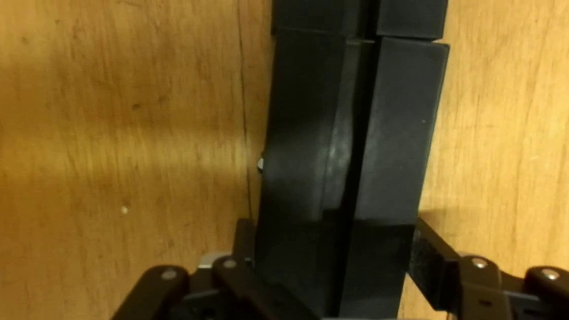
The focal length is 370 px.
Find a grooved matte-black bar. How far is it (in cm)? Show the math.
Location: (412, 60)
Edge pixels: (360, 175), (422, 184)
Span in the image = √((422 − 360)² + (184 − 175)²) = 63 px
True span ≈ 2.6 cm
Distance = focal length × true span ÷ span in the image = 370 × 2.6 ÷ 63 = 15.3 cm
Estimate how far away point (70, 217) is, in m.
0.161
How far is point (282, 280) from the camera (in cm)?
16.2
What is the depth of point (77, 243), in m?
0.164
